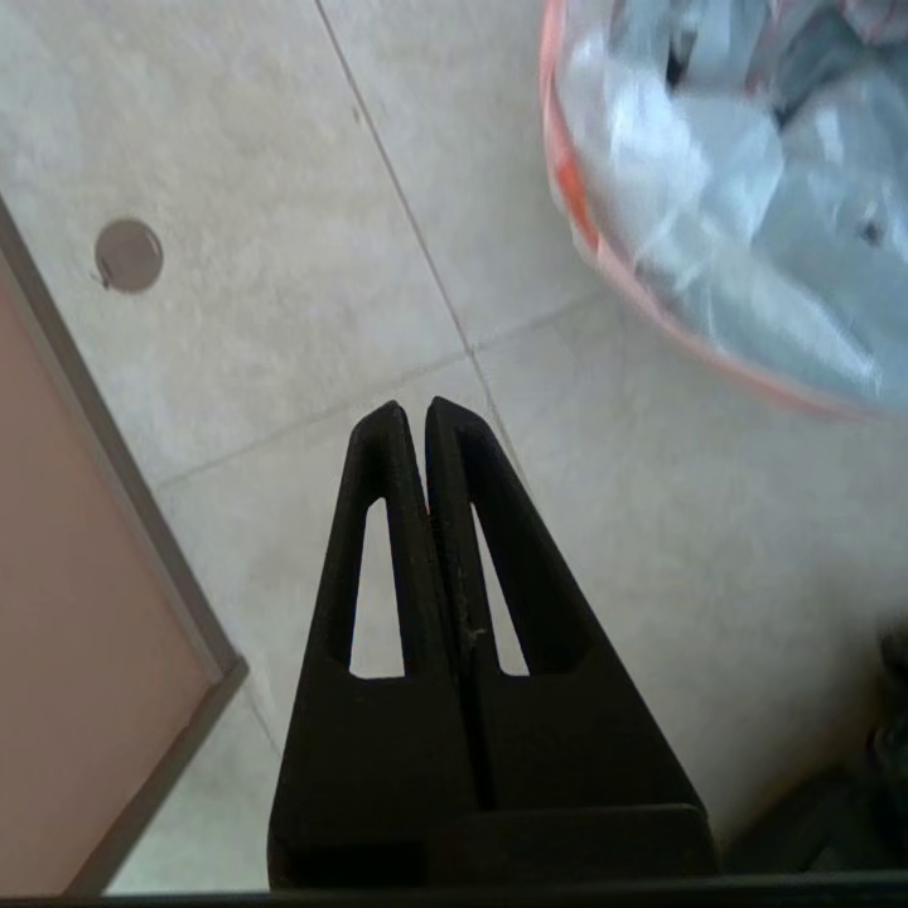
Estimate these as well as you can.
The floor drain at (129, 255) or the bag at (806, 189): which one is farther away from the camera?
The floor drain.
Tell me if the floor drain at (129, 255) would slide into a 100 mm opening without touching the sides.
Yes.
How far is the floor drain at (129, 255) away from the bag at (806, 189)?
Approx. 50.7 cm.
